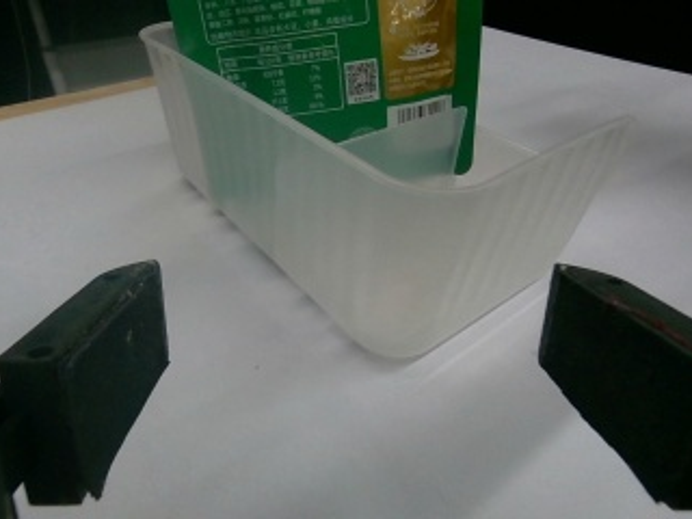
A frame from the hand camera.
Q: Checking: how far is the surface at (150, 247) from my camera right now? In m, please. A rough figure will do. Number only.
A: 0.26
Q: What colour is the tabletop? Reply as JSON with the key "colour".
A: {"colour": "white"}
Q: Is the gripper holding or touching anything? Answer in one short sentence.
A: No, the gripper's jaws are open with nothing held between them.
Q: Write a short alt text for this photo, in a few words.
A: Packaged item in a translucent plastic bin
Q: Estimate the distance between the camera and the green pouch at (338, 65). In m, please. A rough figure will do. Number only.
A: 0.25
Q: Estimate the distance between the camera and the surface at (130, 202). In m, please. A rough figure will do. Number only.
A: 0.29
